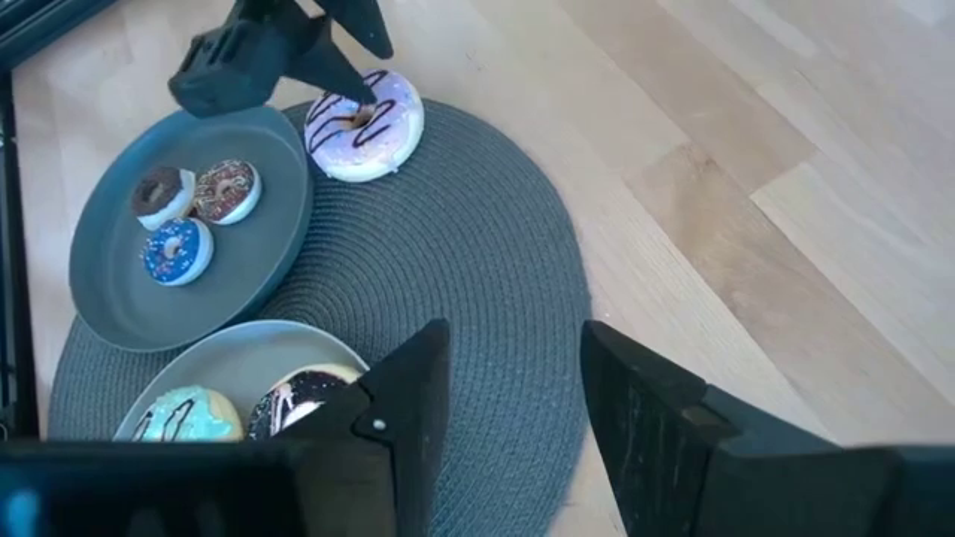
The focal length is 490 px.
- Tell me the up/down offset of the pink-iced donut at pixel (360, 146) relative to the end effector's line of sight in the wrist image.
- Up 0.021 metres.
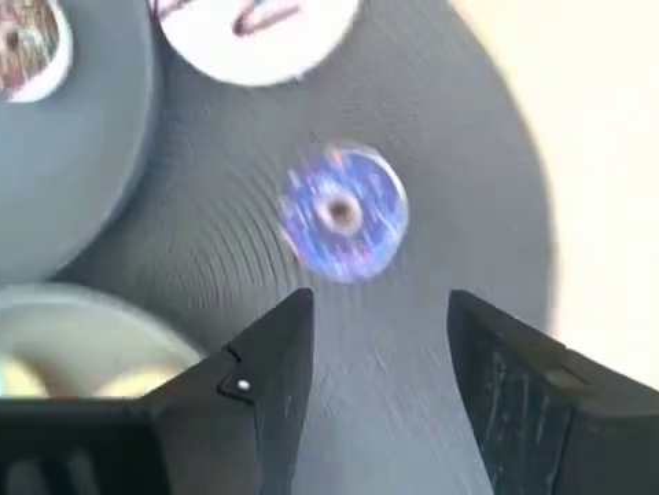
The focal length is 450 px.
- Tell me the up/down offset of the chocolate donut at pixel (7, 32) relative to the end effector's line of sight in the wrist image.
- Up 0.075 metres.
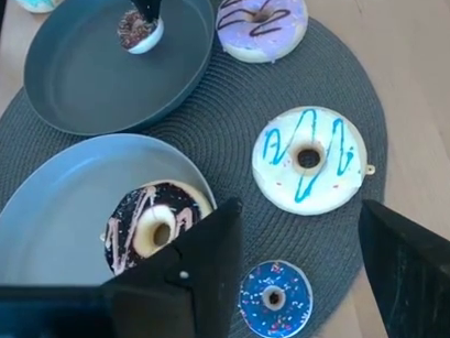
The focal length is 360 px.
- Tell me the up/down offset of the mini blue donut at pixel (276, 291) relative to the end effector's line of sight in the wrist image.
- Down 0.105 metres.
